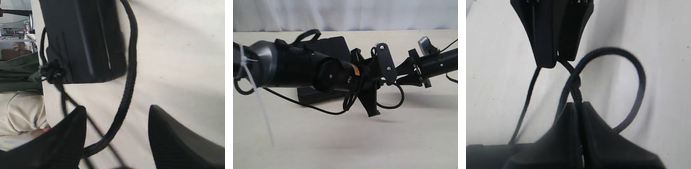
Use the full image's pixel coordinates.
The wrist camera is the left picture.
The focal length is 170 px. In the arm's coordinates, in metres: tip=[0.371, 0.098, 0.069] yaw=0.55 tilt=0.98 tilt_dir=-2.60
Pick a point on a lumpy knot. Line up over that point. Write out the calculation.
Lumpy knot: at (52, 72)
Spot straight below the gripper: (191, 96)
Error right in the picture ≈ -0.219 m
Error up in the picture ≈ -0.025 m, after correcting for the viewing angle (in raw pixels, the point is above the landing spot)
Picture right, in the arm's axes = (cos(yaw), sin(yaw)) = (cos(0.55), sin(0.55)) = (0.853, 0.523)
Picture up, in the arm's axes = (-sin(yaw), cos(yaw)) = (-0.523, 0.853)
Move = error right · picture right + error up · picture up = -0.219 · (0.853, 0.523) + (-0.025) · (-0.523, 0.853) = (-0.174, -0.136) m
Target = tip + move = (0.371, 0.098) + (-0.174, -0.136) = (0.197, -0.038) m
Distance to move = √((-0.174)² + (-0.136)²) = 0.221 m
Already lined up (within 0.02 m)? 0.221 ≥ 0.02, so no
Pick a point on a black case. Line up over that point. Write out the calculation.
Black case: at (80, 39)
Spot straight below the gripper: (191, 96)
Error right in the picture ≈ -0.126 m
Error up in the picture ≈ 0.042 m
Picture right, in the arm's axes = (cos(yaw), sin(yaw)) = (cos(0.55), sin(0.55)) = (0.853, 0.523)
Picture up, in the arm's axes = (-sin(yaw), cos(yaw)) = (-0.523, 0.853)
Move = error right · picture right + error up · picture up = -0.126 · (0.853, 0.523) + 0.042 · (-0.523, 0.853) = (-0.129, -0.030) m
Target = tip + move = (0.371, 0.098) + (-0.129, -0.030) = (0.242, 0.068) m
Distance to move = √((-0.129)² + (-0.030)²) = 0.132 m
Already lined up (within 0.02 m)? 0.132 ≥ 0.02, so no
